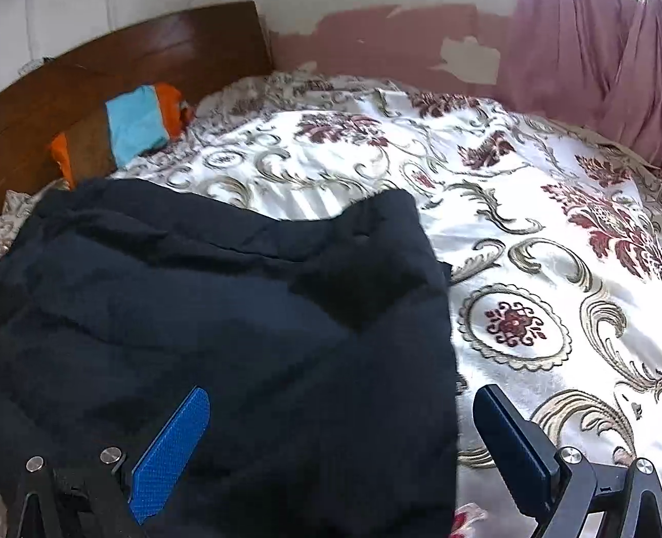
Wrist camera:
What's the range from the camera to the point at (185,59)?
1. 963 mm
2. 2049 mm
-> 1.
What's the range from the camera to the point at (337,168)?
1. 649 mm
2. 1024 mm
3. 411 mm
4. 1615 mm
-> 3.
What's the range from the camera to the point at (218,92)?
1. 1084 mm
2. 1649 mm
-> 1.
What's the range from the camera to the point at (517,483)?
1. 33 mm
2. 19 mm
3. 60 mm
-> 3.
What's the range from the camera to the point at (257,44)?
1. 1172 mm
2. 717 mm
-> 1.
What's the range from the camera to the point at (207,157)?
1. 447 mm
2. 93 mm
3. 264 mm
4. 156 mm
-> 1.
